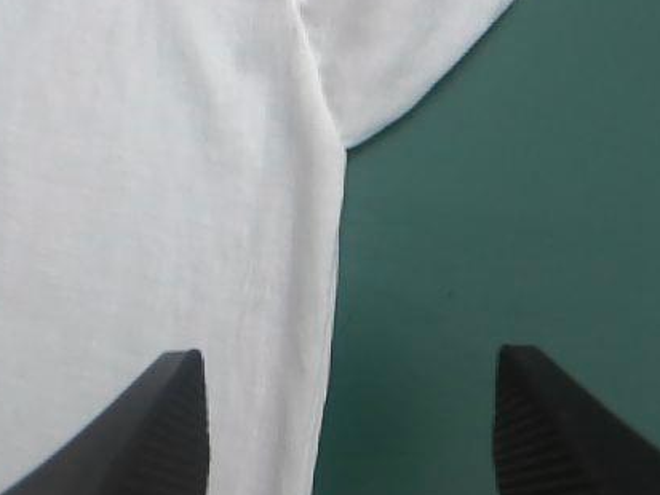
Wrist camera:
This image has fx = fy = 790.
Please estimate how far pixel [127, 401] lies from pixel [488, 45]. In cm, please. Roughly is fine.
~23cm

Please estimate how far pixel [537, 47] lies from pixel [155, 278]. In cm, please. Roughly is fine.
~17cm

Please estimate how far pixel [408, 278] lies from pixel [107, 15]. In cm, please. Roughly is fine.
~15cm

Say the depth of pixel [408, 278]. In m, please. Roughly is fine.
~0.29m

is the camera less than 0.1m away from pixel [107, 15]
No

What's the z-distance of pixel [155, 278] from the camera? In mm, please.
~272mm

